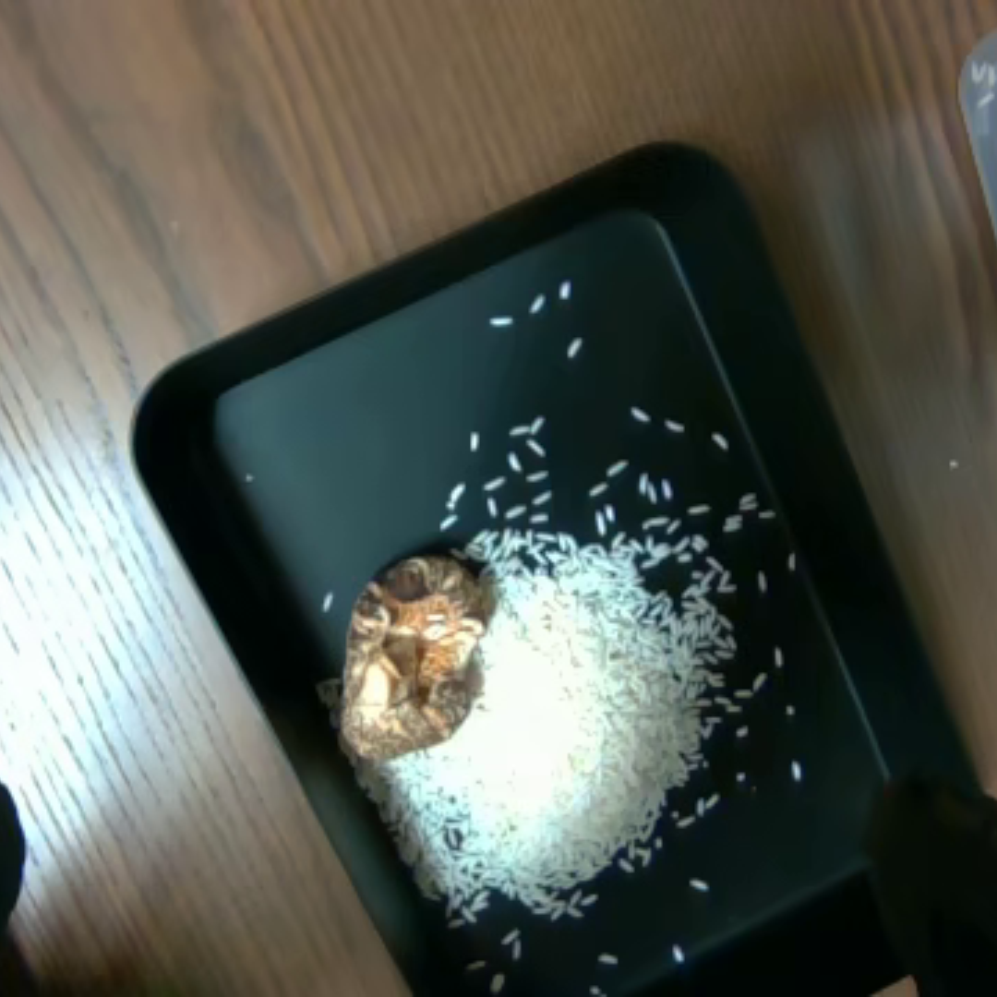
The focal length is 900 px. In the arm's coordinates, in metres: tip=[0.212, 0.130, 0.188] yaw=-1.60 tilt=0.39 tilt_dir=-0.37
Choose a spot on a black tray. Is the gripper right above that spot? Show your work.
Black tray: at (308, 425)
Going straight down, the gripper lands at: (357, 549)
Gap right in the image ≈ -0.015 m
Gap up in the image ≈ 0.040 m
Image right, in the arm's axes = (cos(yaw), sin(yaw)) = (cos(-1.60), sin(-1.60)) = (-0.029, -1.000)
Image up, in the arm's axes = (-sin(yaw), cos(yaw)) = (1.000, -0.029)
Move = gap right * image right + gap up * image up = -0.015 * (-0.029, -1.000) + 0.040 * (1.000, -0.029) = (0.040, 0.014) m
Goal = tip + move = (0.212, 0.130) + (0.040, 0.014) = (0.252, 0.144) m
Distance to move = sqrt(0.040^2 + 0.014^2) = 0.042 m
Lined up (within 0.02 m)? 0.042 >= 0.02, so no
